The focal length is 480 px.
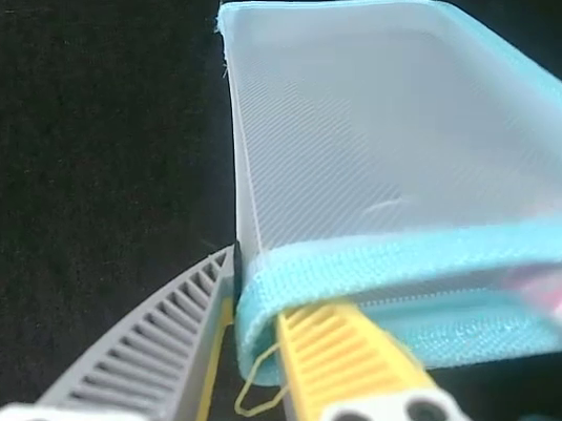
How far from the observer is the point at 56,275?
0.27 meters

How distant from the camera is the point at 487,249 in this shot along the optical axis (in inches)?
4.86

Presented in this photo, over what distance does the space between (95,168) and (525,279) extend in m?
0.23

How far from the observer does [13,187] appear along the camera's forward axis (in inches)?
10.92

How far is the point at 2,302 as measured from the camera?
274 mm

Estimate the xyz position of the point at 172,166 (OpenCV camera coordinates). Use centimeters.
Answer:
(-6.2, -2.5, 27.5)

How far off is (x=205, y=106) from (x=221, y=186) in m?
0.05

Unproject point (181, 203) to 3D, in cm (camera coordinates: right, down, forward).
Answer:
(-5.7, -0.4, 27.3)

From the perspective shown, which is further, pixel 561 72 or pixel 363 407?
pixel 561 72

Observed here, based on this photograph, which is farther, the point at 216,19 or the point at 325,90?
the point at 216,19

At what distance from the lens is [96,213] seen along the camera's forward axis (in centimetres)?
27.5

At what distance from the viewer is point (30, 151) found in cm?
27.8

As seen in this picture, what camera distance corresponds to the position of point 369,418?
0.08 metres

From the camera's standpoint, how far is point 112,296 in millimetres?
271

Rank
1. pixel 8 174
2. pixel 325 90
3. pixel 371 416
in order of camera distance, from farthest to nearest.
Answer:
pixel 8 174
pixel 325 90
pixel 371 416

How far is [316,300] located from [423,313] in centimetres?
4.5

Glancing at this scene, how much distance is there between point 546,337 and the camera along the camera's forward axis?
141 mm

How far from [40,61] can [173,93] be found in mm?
82

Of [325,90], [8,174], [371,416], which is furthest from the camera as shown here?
[8,174]

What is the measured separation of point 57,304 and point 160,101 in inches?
5.05

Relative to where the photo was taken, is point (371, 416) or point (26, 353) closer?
point (371, 416)

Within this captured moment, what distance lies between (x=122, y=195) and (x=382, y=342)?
8.32 inches

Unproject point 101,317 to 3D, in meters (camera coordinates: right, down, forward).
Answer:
(-0.100, 0.059, 0.271)
